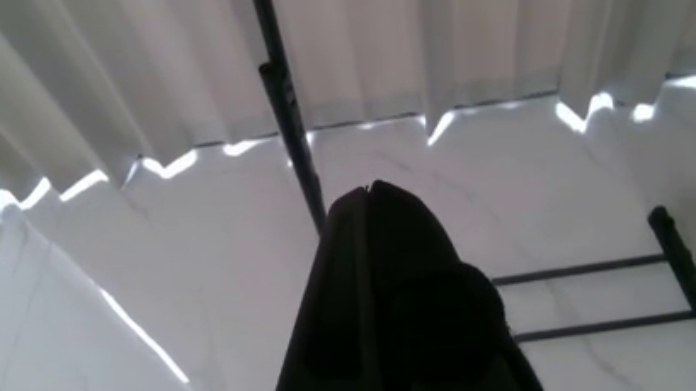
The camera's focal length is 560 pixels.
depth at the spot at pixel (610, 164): 144.1 centimetres
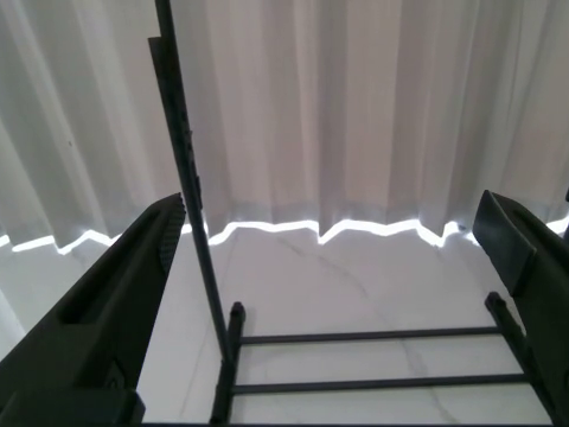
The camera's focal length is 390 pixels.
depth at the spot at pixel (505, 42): 108.2 centimetres
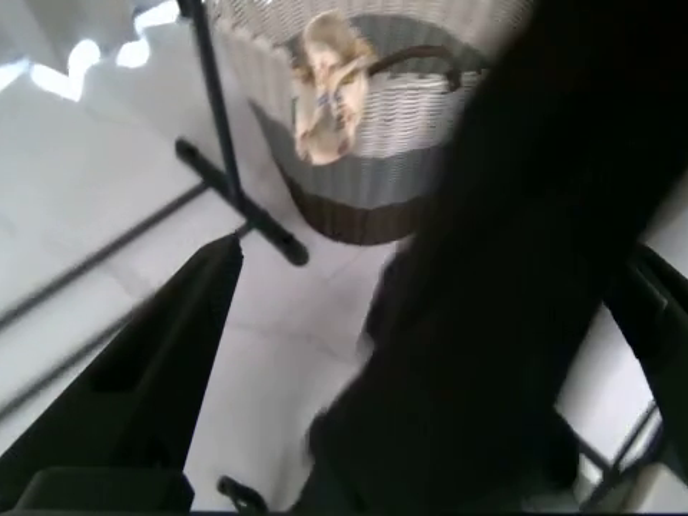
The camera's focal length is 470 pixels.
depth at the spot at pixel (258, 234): 98.9 centimetres
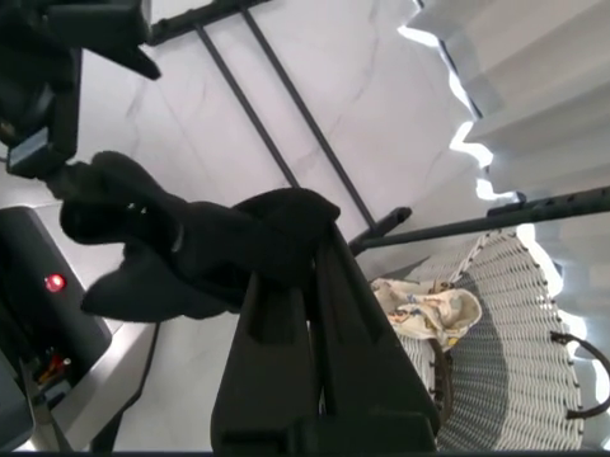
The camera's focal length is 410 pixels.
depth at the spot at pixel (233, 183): 101.7 centimetres
